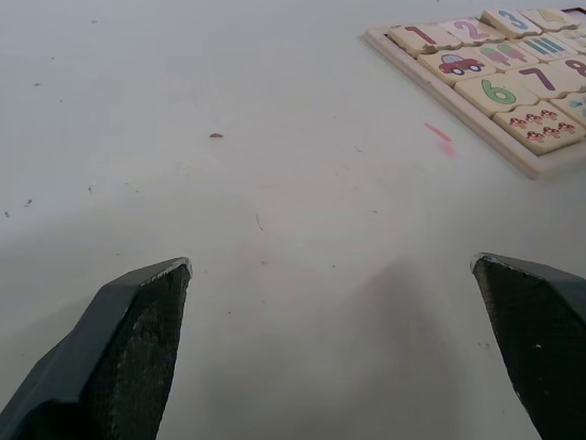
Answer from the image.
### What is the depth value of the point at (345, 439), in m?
0.10 m

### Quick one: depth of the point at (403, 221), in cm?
15 cm

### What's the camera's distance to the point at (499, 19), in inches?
10 in

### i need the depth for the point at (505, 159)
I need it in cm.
18 cm

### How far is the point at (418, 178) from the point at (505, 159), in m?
0.05 m

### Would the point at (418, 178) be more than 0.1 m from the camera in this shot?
Yes

